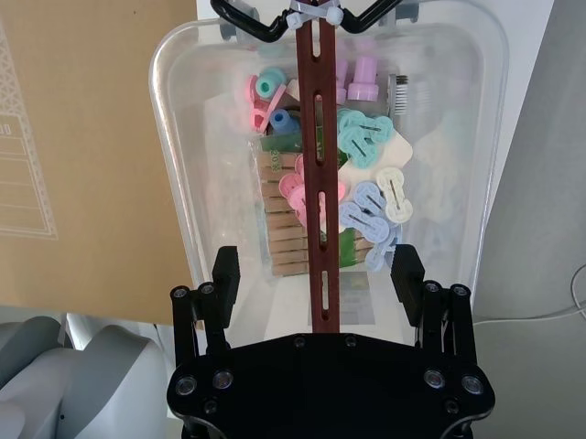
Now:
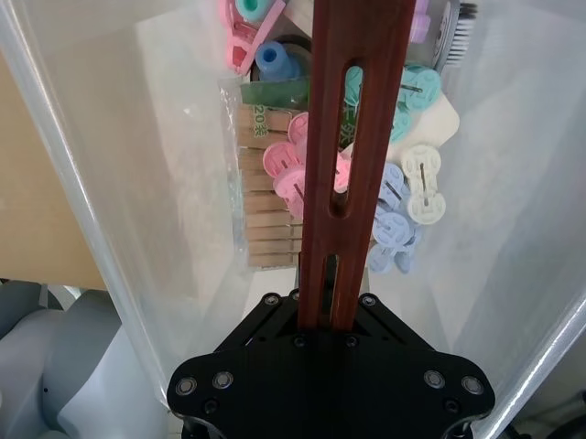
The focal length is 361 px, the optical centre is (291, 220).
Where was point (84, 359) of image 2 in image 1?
[102, 388]
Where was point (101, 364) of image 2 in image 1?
[116, 393]
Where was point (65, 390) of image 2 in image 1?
[80, 419]
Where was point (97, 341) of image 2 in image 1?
[115, 371]
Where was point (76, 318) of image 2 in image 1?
[96, 349]
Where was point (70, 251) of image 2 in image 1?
[104, 280]
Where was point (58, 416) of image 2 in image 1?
out of view
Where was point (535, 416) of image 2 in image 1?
out of view
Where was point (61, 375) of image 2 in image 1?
[79, 402]
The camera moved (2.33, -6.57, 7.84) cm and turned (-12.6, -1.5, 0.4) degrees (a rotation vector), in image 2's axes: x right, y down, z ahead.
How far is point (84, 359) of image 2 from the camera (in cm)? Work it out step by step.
Match in image 1: (102, 388)
Lens distortion: small
Corrected for the turn = (102, 388) rotated by (12.6, 1.5, -0.4) degrees = (128, 299)
Shift in y = 299 - 359 = -60 px
Pixels from centre = 299 - 220 = 79 px
Depth = (focal length * move down - pixels from centre * move ahead) / shift = (361 * (-6.57) - 79 * 7.84) / (-60) = (-2371.77 - 619.36) / (-60) = -2991.13 / (-60) = 49.9 cm
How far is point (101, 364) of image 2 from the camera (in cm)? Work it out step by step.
Match in image 1: (116, 393)
Lens distortion: small
Corrected for the turn = (116, 393) rotated by (12.6, 1.5, -0.4) degrees = (141, 303)
Shift in y = 303 - 364 = -61 px
Pixels from centre = 303 - 220 = 83 px
Depth = (focal length * move down - pixels from centre * move ahead) / shift = (361 * (-6.57) - 83 * 7.84) / (-61) = (-2371.77 - 650.72) / (-61) = -3022.49 / (-61) = 49.5 cm
